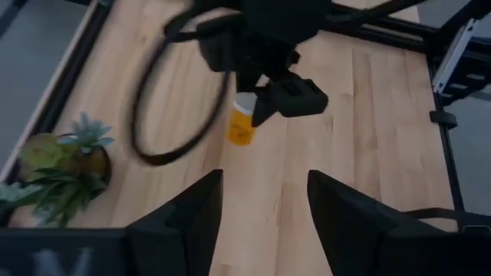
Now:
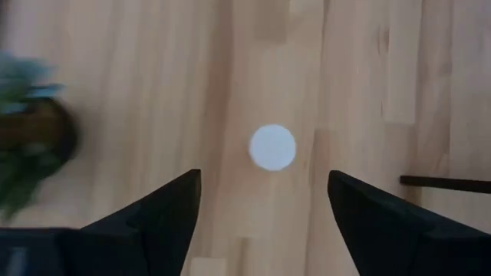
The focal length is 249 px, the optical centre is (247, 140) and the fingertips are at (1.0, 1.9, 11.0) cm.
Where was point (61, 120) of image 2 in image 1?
[105, 162]
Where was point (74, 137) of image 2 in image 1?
[110, 175]
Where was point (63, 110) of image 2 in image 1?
[107, 156]
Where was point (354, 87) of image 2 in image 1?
[310, 153]
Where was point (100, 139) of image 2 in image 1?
[124, 181]
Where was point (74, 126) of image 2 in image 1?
[111, 168]
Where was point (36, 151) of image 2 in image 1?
[93, 177]
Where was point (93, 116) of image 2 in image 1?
[122, 164]
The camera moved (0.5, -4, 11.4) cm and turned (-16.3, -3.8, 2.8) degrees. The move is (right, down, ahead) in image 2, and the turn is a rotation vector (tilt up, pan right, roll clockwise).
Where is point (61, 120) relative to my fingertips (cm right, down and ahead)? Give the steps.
Same point in image 1: (105, 162)
Lens distortion: small
Without the rotation = (105, 162) rotated by (16.3, 3.8, -2.8) degrees = (124, 97)
Shift in x = 124 - 61 = 63 px
Pixels from centre = 124 - 247 = -123 px
Depth = (focal length * move right - pixels from centre * move ahead) / shift = (249 * 0.5 - (-123) * 11.4) / 63 = (124.5 - (-1402.2)) / 63 = 1526.7 / 63 = 24.2 cm
Right of the camera: about -18.3 cm
Down from the camera: about -1.9 cm
Offset = (right, down, depth) - fingertips = (-18.3, -1.9, 24.2) - (1.0, 1.9, 11.0) = (-19.3, -3.8, 13.2) cm
Between the fingers? no
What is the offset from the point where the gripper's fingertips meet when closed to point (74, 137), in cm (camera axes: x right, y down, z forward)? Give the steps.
Same point in image 1: (110, 175)
Lens distortion: small
Without the rotation = (110, 175) rotated by (16.3, 3.8, -2.8) degrees = (131, 110)
Shift in x = 131 - 74 = 57 px
Pixels from centre = 131 - 247 = -116 px
Depth = (focal length * move right - pixels from centre * move ahead) / shift = (249 * 0.5 - (-116) * 11.4) / 57 = (124.5 - (-1322.4)) / 57 = 1446.9 / 57 = 25.4 cm
Right of the camera = (x - centre x) * depth / focal length = (74 - 247) * 25.4 / 249 = -17.6 cm
Down from the camera = (y - centre y) * depth / focal length = (137 - 140) * 25.4 / 249 = -0.3 cm
Offset = (right, down, depth) - fingertips = (-17.6, -0.3, 25.4) - (1.0, 1.9, 11.0) = (-18.6, -2.2, 14.4) cm
Between the fingers? no
